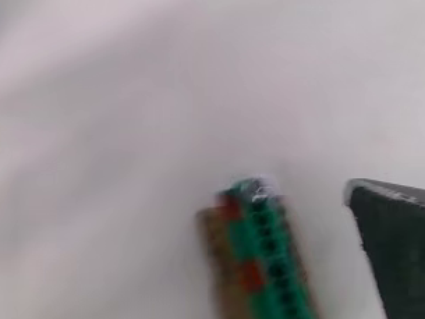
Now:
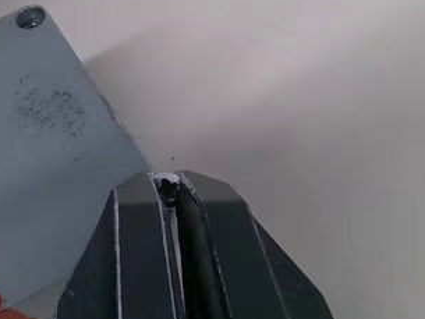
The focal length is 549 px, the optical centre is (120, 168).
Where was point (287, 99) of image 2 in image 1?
out of view
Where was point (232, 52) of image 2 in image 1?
out of view
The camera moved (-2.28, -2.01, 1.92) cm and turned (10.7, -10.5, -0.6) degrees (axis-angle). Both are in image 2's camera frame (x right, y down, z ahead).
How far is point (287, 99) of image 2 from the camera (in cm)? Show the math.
Match in image 1: out of view, so can't triangulate
Depth by eye: about 17.6 cm
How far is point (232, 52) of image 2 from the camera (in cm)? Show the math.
Match in image 1: out of view, so can't triangulate
Depth by eye: about 18.8 cm
